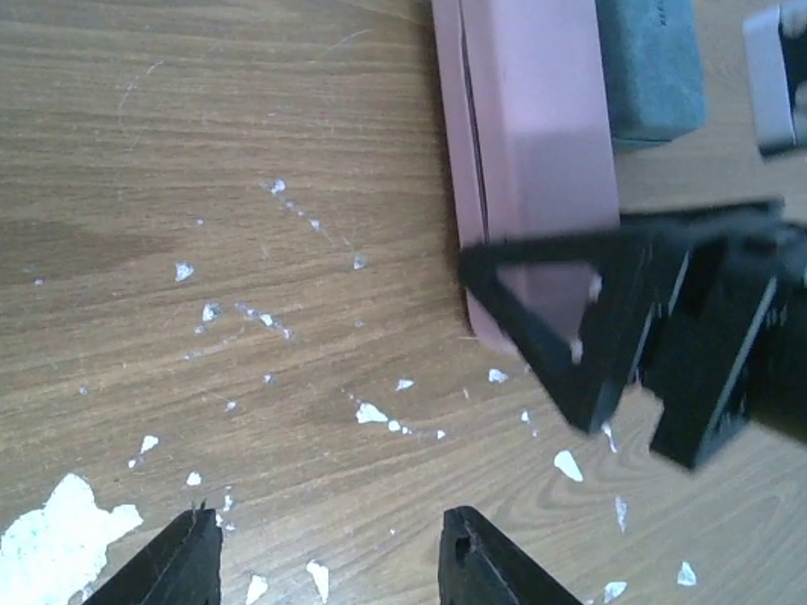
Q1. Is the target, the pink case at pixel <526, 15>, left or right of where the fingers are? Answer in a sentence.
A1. The pink case at pixel <526, 15> is positioned to the gripper's right.

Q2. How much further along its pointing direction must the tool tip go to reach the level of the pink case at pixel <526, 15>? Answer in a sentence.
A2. Counting only the direction the gripper points, the pink case at pixel <526, 15> is ahead of the jaw tips by 17.1 cm.

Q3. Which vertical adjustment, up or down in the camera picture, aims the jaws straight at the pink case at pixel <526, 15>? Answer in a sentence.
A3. For the jaws to point directly at the pink case at pixel <526, 15>, the camera frame direction is up.

